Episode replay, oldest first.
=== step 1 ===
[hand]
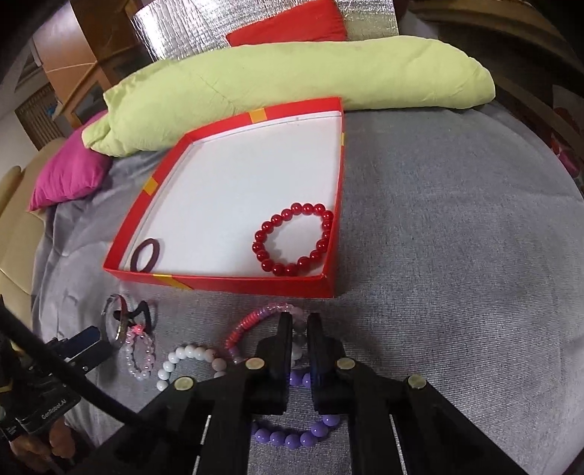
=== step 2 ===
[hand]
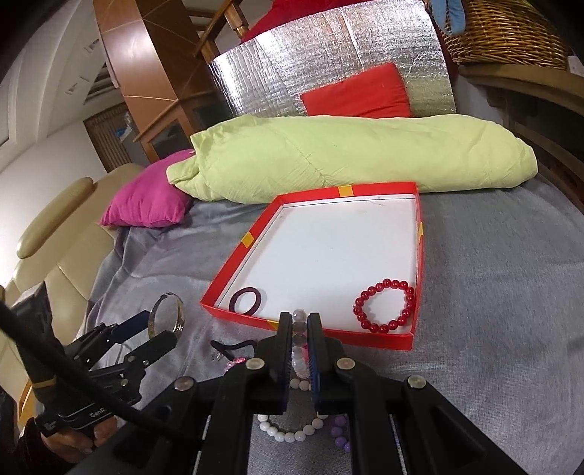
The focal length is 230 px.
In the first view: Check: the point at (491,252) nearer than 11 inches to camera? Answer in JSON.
{"estimate": true}
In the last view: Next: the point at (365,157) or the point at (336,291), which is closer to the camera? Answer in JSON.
{"estimate": "point at (336,291)"}
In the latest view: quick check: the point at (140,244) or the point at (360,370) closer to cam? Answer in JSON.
{"estimate": "point at (360,370)"}
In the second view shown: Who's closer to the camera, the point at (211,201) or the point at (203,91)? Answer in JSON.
{"estimate": "point at (211,201)"}
